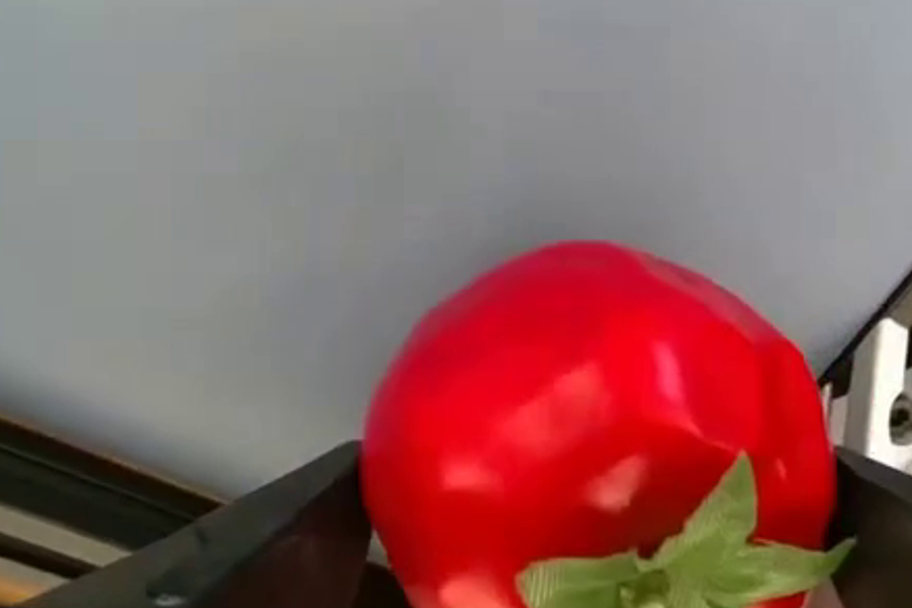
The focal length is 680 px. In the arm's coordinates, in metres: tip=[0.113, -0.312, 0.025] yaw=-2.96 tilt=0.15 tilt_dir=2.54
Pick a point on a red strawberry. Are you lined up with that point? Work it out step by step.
Red strawberry: at (598, 463)
Where the gripper would land: (572, 473)
Error right in the image ≈ -0.002 m
Error up in the image ≈ 0.020 m
Image right, in the arm's axes = (cos(yaw), sin(yaw)) = (cos(-2.96), sin(-2.96)) = (-0.984, -0.181)
Image up, in the arm's axes = (-sin(yaw), cos(yaw)) = (0.181, -0.984)
Move = error right × image right + error up × image up = -0.002 × (-0.984, -0.181) + 0.020 × (0.181, -0.984) = (0.006, -0.019) m
New position = tip + move = (0.113, -0.312) + (0.006, -0.019) = (0.119, -0.331) m
Distance to move = √(0.006² + (-0.019)²) = 0.01992 m
Lined up (within 0.02 m)? 0.01992 < 0.02, so yes
